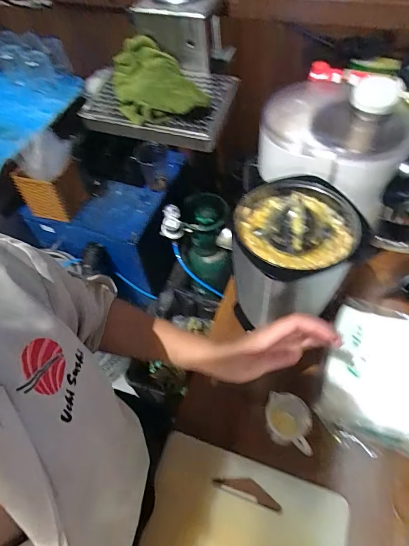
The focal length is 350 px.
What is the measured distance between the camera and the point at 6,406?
0.21 meters

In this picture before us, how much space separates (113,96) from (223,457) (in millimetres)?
595

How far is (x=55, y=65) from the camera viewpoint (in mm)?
998

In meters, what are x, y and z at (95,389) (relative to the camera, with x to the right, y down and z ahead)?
(-0.090, 0.096, 0.288)

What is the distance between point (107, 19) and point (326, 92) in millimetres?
506

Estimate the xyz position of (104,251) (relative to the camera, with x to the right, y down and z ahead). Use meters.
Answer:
(-0.292, -0.063, 1.011)

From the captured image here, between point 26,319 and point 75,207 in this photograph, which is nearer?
point 26,319

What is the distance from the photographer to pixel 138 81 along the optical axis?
1.861 ft

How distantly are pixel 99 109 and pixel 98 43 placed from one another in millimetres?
349

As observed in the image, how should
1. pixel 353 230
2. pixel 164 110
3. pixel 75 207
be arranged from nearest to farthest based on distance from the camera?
pixel 353 230 → pixel 164 110 → pixel 75 207

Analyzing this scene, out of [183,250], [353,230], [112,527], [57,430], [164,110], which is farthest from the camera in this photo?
[183,250]

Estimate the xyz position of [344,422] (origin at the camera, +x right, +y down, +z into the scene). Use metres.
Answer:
(0.196, 0.209, 0.485)

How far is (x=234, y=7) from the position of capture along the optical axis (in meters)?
0.64

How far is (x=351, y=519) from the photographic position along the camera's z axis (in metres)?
0.44

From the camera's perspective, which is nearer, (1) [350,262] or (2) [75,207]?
(1) [350,262]

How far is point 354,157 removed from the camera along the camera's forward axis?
1.696ft

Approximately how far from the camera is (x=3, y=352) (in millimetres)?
219

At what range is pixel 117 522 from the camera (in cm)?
28.9

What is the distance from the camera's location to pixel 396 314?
1.779 ft

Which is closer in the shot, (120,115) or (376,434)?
(376,434)

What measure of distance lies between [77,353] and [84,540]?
0.13m

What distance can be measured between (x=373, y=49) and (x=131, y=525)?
0.97m

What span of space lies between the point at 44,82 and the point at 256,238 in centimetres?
89.7
